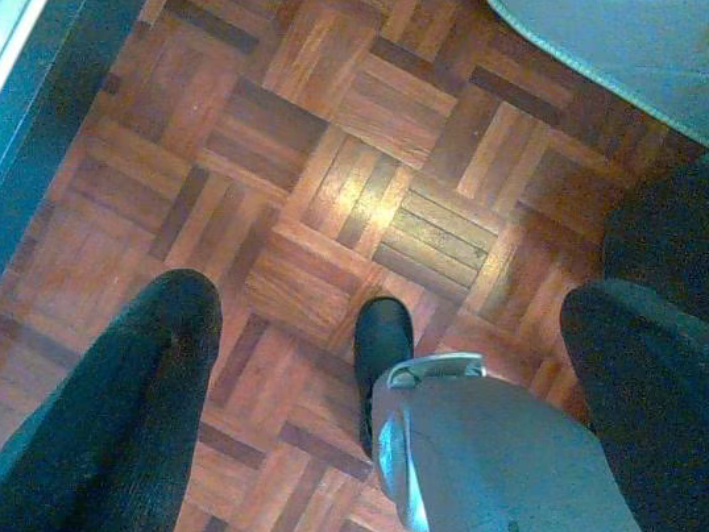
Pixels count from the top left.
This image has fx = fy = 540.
- Compare the spot at pixel column 137, row 503 with the spot at pixel column 357, row 307: which one is closer to the camera?
- The spot at pixel column 137, row 503
- What is the depth value of the spot at pixel column 253, row 372? No need to be exact.
- Approx. 0.65 m
- Is the spot at pixel column 303, row 473 more distant from the camera than 1 m?
- No
- Range to the spot at pixel column 386, row 125? No need to be exact.
- Approx. 0.64 m
- What distance separates the spot at pixel column 253, row 372 from the spot at pixel column 357, row 307? No need to be exact.
- Approx. 0.15 m
- what is distance of the spot at pixel column 349, row 306 to the camera
No need to be exact.
- Approx. 0.65 m
- Estimate depth: the spot at pixel column 492, row 352. No need to be exact.
- Approx. 0.65 m
